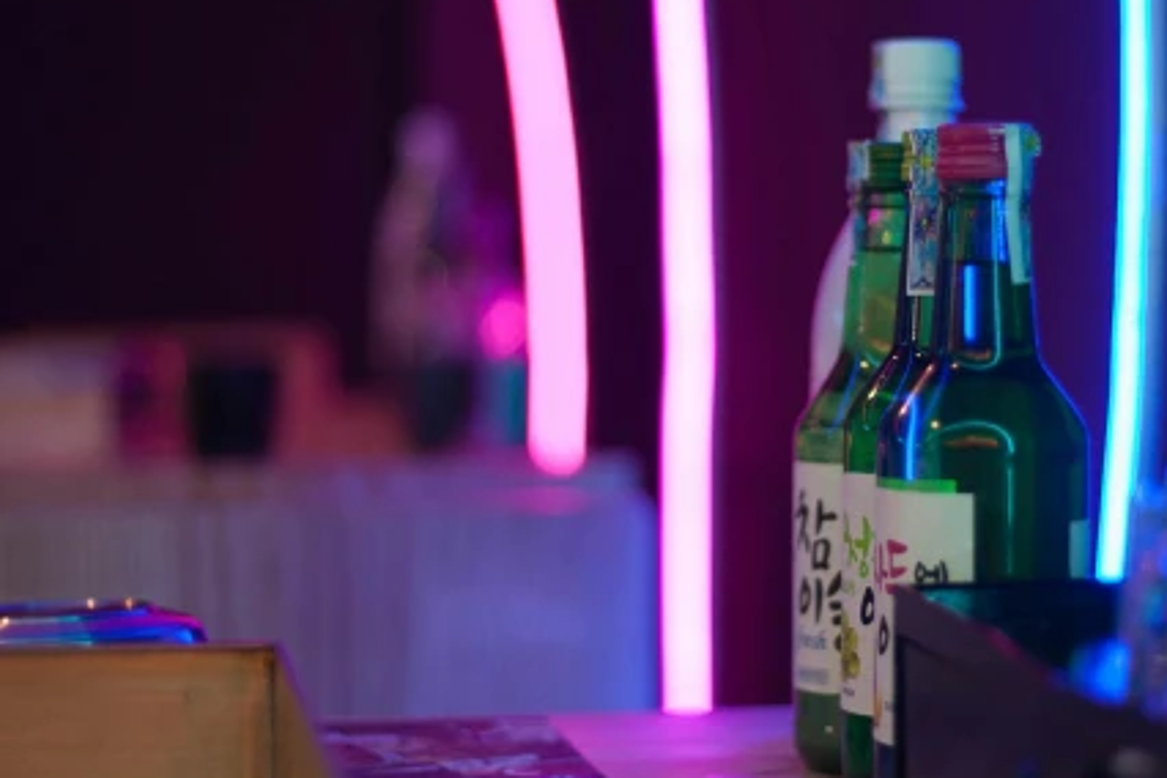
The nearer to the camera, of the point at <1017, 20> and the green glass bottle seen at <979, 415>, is the green glass bottle seen at <979, 415>.
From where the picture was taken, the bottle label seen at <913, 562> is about 115 cm away.
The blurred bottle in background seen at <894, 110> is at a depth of 127 cm.
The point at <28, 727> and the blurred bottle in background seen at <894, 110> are 34 cm apart.
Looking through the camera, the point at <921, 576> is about 115 cm away.
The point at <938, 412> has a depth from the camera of 117 cm.
